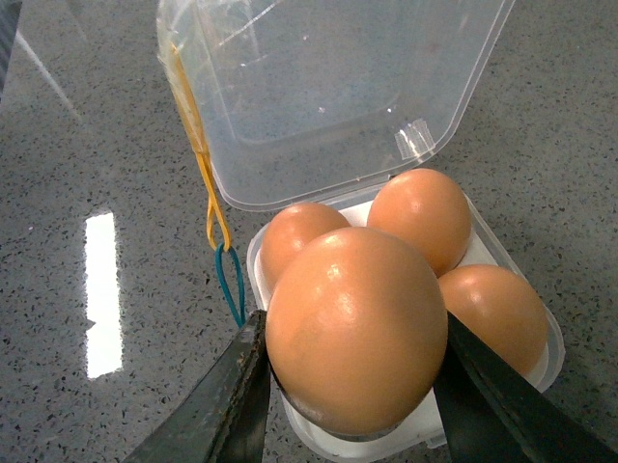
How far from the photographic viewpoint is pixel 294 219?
0.14 metres

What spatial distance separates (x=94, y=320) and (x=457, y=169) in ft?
0.70

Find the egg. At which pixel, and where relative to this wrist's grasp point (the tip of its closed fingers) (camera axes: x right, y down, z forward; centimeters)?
(357, 333), offset (0.1, -0.4, -2.7)

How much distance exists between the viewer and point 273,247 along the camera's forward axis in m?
0.14

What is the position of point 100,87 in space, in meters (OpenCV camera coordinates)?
(-0.164, -0.117, 0.299)

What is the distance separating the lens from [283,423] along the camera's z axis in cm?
15.7

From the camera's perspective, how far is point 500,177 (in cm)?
22.4

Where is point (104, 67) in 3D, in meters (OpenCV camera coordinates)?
(-0.170, -0.140, 0.315)

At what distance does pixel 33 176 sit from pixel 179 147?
0.10 metres

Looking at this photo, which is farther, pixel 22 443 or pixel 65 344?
pixel 65 344

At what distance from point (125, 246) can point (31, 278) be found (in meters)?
0.05

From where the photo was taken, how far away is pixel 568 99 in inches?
10.27

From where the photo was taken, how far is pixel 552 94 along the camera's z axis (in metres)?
0.27

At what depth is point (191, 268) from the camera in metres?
0.20

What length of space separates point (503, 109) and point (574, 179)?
0.227 ft

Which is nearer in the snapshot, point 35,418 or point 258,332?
point 258,332

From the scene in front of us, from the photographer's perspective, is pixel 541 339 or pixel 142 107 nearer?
pixel 541 339

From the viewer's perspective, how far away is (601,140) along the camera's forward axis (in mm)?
237

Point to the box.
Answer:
[338, 106]
